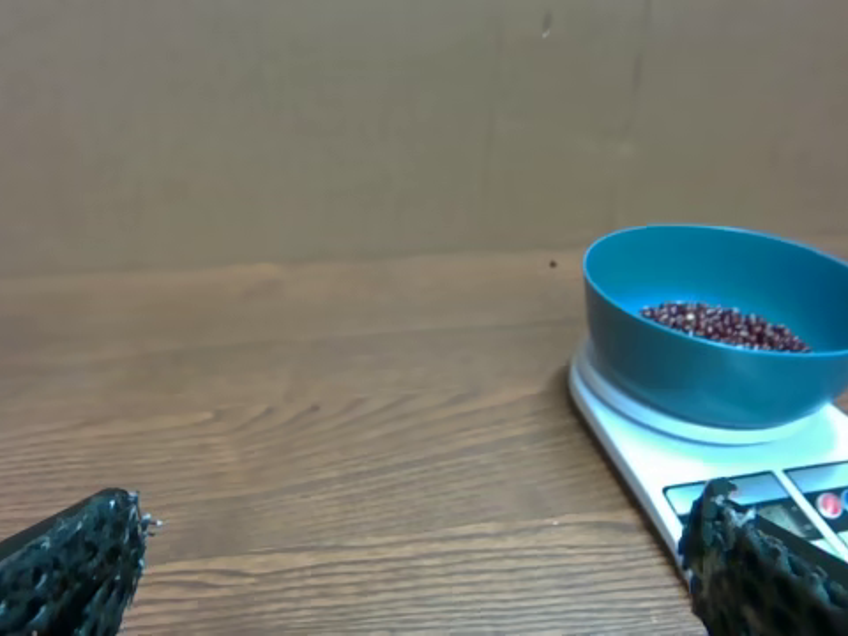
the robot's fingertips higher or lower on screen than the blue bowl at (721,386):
lower
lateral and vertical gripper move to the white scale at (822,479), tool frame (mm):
right by 218, down by 143
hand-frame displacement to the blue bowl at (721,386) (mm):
right by 152, down by 85, forward by 175
